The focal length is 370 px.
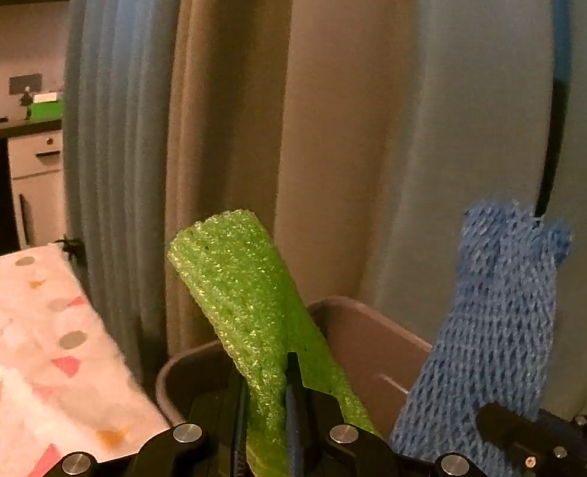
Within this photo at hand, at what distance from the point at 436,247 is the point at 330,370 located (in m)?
0.226

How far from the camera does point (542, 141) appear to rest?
22.3cm

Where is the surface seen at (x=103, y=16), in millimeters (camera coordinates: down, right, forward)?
(-519, -412, 622)

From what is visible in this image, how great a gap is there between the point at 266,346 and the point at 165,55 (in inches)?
17.91

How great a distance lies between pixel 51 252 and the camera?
1.534 feet

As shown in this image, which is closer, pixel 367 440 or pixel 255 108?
pixel 367 440

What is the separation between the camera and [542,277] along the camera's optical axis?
15.2cm

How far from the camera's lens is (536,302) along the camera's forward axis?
14.7 cm

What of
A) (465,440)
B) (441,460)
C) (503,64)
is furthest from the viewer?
(503,64)

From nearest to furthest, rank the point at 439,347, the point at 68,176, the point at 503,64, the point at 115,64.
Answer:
the point at 439,347 < the point at 503,64 < the point at 115,64 < the point at 68,176

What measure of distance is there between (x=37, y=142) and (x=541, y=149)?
4.477 feet

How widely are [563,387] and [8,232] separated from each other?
155.8cm

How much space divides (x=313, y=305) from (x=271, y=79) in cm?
24.9

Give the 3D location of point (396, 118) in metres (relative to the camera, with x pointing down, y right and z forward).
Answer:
(-0.116, 0.099, 0.323)

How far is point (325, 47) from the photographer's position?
1.013ft

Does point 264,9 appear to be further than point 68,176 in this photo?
No

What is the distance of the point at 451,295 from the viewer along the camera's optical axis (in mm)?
304

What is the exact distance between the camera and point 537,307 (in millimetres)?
145

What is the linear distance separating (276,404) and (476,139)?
0.858 ft

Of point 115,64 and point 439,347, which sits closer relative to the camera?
point 439,347

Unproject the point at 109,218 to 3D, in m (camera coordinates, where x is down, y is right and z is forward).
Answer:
(-0.051, -0.393, 0.705)

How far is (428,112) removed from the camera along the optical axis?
0.291 meters

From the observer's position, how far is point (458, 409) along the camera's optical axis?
0.147m
